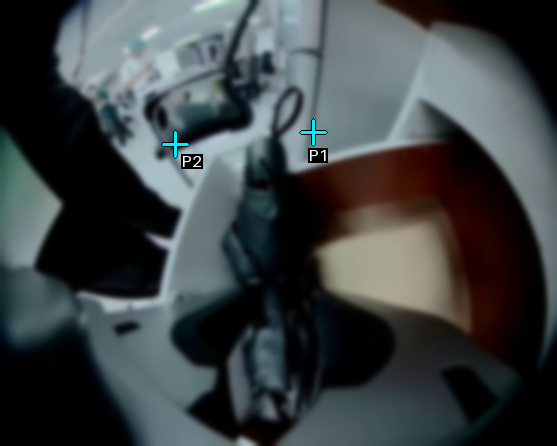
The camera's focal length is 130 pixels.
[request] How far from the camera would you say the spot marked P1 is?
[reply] 38.3 cm
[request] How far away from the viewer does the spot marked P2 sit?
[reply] 40.0 cm
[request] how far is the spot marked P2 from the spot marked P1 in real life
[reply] 53.6 cm
